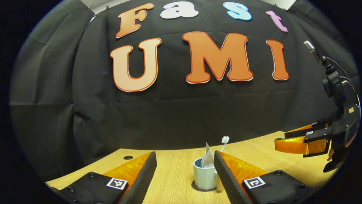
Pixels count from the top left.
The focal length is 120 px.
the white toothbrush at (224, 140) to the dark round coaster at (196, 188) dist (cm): 19.3
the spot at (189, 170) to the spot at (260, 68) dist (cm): 69.4
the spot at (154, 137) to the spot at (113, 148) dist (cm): 30.8
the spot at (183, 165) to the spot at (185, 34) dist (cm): 73.5
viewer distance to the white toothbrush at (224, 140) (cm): 28.5
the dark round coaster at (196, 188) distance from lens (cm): 26.0
